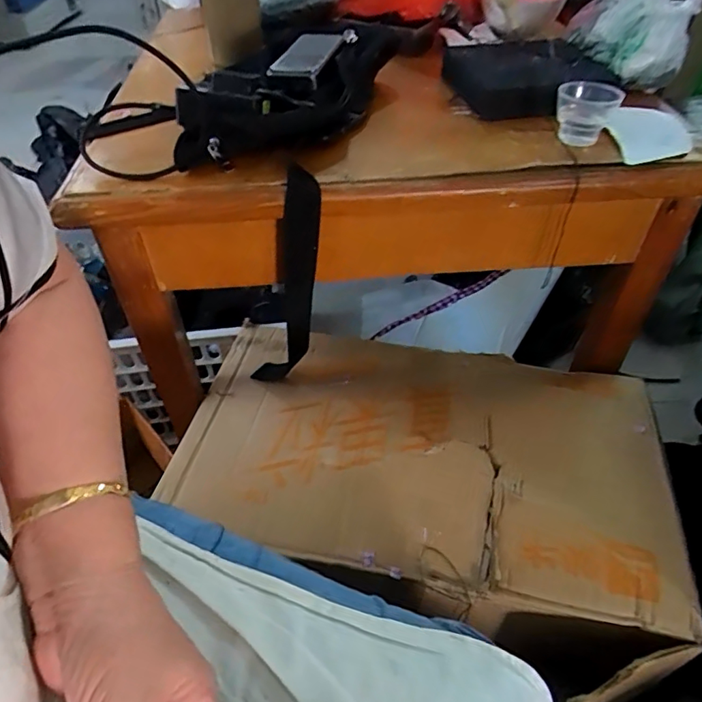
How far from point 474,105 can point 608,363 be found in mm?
391

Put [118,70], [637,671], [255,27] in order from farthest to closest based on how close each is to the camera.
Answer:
[118,70] > [255,27] > [637,671]

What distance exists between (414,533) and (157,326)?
353mm

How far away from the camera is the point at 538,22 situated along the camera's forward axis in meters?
0.677

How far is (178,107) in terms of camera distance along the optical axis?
0.467 m

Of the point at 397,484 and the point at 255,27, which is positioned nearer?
the point at 397,484

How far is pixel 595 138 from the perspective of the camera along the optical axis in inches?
19.84

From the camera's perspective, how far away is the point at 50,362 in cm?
28.6

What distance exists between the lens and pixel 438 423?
2.001ft

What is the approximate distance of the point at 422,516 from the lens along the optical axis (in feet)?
1.789

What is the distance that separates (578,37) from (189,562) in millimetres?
695

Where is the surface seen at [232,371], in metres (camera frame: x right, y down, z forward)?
(-0.156, 0.028, 0.694)

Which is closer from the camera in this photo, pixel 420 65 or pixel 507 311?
pixel 420 65

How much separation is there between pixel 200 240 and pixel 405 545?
363 millimetres

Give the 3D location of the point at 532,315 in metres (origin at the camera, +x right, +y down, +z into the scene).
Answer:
(0.353, -0.070, 1.020)

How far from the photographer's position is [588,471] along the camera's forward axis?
572 mm

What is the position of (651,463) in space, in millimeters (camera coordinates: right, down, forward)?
(336, 126, 588)

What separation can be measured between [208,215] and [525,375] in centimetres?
44.0

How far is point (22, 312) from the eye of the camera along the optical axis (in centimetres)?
29.1

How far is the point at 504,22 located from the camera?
654 millimetres

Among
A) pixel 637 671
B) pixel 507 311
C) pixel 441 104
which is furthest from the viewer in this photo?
pixel 507 311

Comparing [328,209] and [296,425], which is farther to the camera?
[296,425]

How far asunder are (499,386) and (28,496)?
52.6cm
